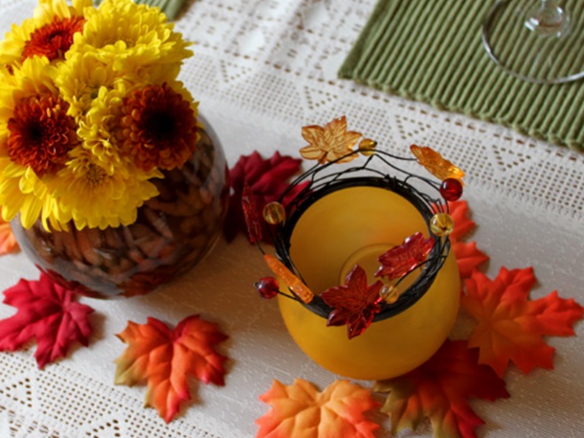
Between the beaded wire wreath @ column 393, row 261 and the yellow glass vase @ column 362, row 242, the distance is 11.0 centimetres.
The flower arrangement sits 81.3 centimetres from the camera.
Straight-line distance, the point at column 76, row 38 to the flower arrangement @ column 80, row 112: 4.6 centimetres.
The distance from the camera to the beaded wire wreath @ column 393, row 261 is 78.8 centimetres.
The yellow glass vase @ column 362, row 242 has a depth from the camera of 89.7 centimetres.
